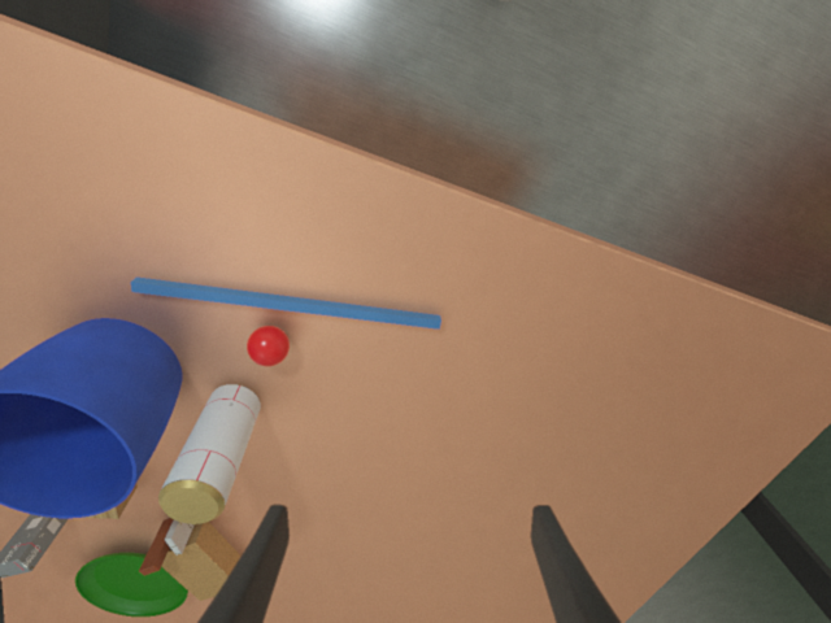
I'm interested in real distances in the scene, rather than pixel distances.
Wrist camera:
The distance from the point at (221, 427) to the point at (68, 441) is 0.159 m.
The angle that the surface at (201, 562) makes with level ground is 1 degree.
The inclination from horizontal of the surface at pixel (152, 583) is 0 degrees.
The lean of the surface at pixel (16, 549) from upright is 0 degrees.
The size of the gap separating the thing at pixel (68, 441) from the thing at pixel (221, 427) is 0.021 m.
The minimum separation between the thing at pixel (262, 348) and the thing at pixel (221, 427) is 0.051 m.
